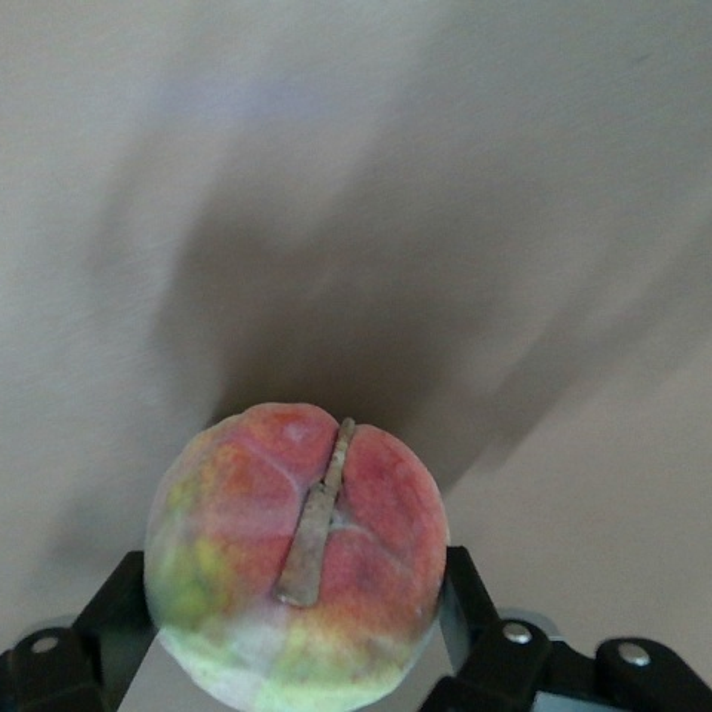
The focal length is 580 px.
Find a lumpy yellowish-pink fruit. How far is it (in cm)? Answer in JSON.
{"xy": [264, 653], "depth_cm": 11.1}
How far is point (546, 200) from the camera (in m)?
0.141
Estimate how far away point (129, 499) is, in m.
0.177
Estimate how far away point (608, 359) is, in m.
0.160
